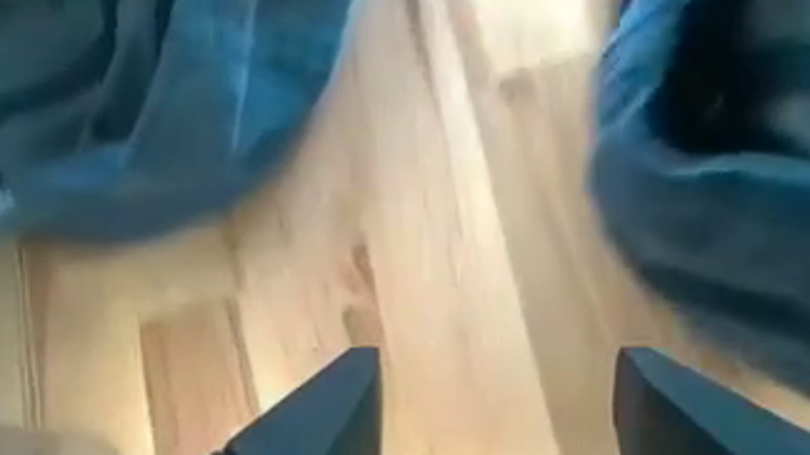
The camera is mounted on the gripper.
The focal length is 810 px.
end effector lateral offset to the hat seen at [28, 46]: 165 millimetres left
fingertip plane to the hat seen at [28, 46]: 217 millimetres
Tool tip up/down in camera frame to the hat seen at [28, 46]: up
